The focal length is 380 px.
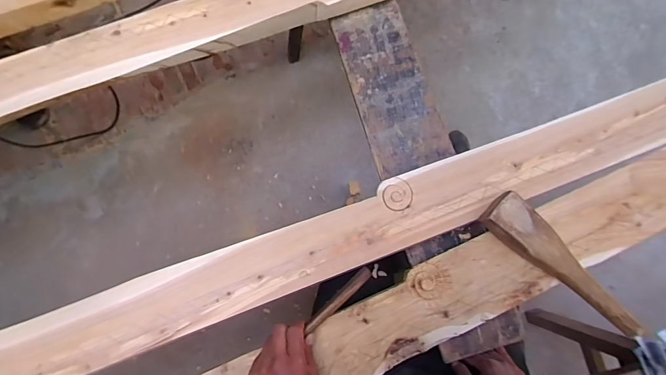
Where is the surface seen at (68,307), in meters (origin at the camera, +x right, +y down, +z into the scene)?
(-0.431, 0.196, 0.612)

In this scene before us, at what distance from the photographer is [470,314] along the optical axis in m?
0.59

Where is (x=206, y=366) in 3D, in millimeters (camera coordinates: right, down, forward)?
(-368, 520, 1090)

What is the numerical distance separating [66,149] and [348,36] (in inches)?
43.37

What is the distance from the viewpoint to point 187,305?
1.908 ft

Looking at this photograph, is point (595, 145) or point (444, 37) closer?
point (595, 145)

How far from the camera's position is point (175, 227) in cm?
122.7

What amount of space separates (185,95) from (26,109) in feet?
2.27

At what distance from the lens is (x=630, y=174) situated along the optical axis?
681mm

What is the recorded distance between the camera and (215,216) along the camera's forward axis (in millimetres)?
1240

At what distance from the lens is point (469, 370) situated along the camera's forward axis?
0.63 m

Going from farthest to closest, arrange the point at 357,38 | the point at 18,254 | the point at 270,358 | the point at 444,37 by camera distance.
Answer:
the point at 444,37
the point at 18,254
the point at 357,38
the point at 270,358

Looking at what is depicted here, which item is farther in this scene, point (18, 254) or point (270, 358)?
point (18, 254)

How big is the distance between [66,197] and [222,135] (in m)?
0.55

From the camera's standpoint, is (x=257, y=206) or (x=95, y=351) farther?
(x=257, y=206)

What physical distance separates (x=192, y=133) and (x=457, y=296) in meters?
1.06

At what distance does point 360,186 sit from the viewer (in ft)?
4.13

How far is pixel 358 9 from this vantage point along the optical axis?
2.604 feet

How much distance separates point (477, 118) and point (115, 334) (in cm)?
129.6

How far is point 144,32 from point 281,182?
64.8cm

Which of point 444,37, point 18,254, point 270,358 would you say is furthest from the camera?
point 444,37

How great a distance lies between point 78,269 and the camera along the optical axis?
114.5 centimetres

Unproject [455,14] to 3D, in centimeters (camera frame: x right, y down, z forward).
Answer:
(48.6, -68.3, 148.4)
